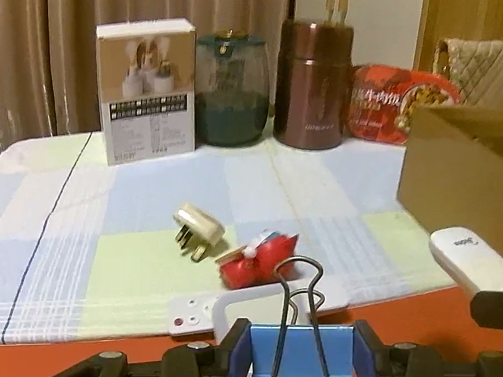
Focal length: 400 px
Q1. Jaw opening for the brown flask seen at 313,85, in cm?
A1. Around 11 cm

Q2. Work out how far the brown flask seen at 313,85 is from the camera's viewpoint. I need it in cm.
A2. Around 56 cm

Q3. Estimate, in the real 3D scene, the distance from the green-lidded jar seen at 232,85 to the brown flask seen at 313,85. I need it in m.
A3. Around 0.12 m

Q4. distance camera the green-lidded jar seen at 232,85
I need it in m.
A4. Around 0.54 m

